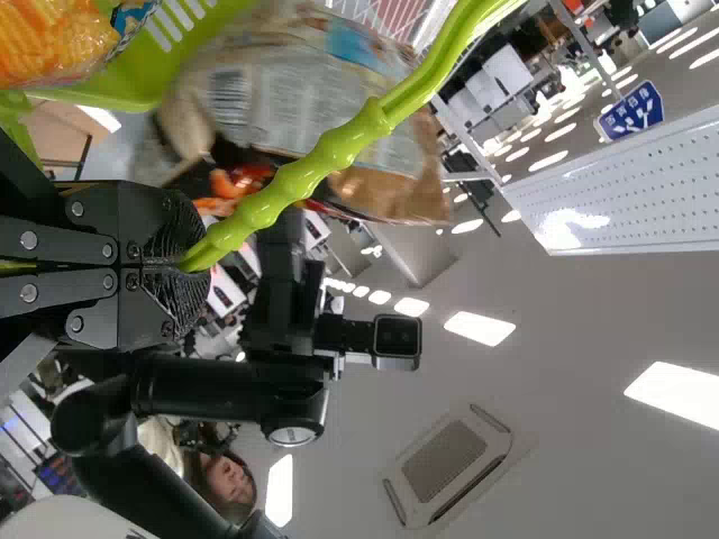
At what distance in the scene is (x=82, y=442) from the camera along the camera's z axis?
1.606ft

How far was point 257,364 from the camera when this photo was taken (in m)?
0.415

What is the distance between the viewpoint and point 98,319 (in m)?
0.135

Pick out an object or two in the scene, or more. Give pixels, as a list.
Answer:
- green handle (325, 163)

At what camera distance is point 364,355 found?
0.388 m

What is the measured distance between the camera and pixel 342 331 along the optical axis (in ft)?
1.311

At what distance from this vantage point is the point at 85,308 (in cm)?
13.1

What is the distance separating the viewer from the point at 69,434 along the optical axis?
49.2 cm
